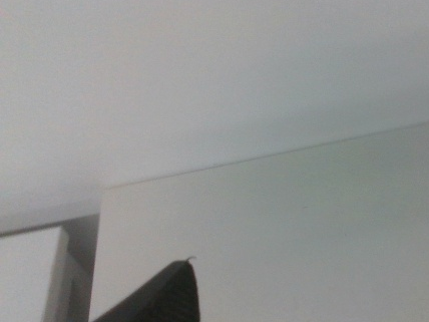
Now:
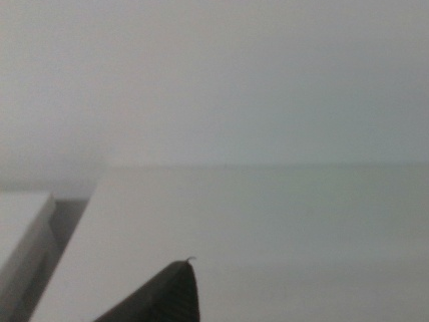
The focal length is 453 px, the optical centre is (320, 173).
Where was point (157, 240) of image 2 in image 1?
[173, 256]
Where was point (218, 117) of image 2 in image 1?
[198, 123]
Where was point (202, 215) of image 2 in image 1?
[207, 219]
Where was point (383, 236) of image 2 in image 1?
[376, 214]
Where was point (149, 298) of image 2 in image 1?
on the gripper
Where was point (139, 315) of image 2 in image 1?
on the gripper
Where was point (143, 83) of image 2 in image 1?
[116, 110]
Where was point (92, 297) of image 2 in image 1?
out of view
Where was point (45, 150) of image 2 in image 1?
[41, 183]
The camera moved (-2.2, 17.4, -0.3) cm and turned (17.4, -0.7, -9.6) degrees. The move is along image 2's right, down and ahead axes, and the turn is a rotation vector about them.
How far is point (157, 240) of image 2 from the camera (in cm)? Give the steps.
In image 1: (173, 256)
Lens distortion: small
With the camera's turn undone = (173, 256) rotated by (-17.4, 0.7, 9.6) degrees = (139, 381)
Disparity in y = 381 - 240 = 141 px
Pixels from centre = 381 - 173 = 208 px
Depth = (focal length * move down - pixels from centre * move ahead) / disparity = (453 * 17.4 - 208 * (-0.3)) / 141 = (7882.2 - (-62.4)) / 141 = 7944.6 / 141 = 56.3 cm
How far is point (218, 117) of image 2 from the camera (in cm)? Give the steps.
In image 1: (198, 123)
Lens distortion: small
With the camera's turn undone = (198, 123) rotated by (-17.4, 0.7, 9.6) degrees = (202, 242)
Disparity in y = 242 - 117 = 125 px
Pixels from centre = 242 - 173 = 69 px
Depth = (focal length * move down - pixels from centre * move ahead) / disparity = (453 * 17.4 - 69 * (-0.3)) / 125 = (7882.2 - (-20.7)) / 125 = 7902.9 / 125 = 63.2 cm
